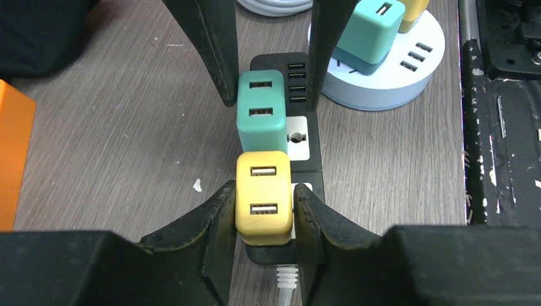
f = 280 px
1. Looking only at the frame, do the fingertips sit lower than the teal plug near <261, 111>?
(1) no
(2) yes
(2)
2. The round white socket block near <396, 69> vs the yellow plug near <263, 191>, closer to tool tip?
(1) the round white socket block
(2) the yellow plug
(2)
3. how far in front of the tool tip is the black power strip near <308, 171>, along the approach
2 centimetres
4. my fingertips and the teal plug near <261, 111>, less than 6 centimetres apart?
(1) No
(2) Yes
(2)
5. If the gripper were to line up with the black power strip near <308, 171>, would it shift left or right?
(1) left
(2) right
(2)
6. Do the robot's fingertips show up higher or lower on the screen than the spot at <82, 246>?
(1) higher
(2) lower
(1)
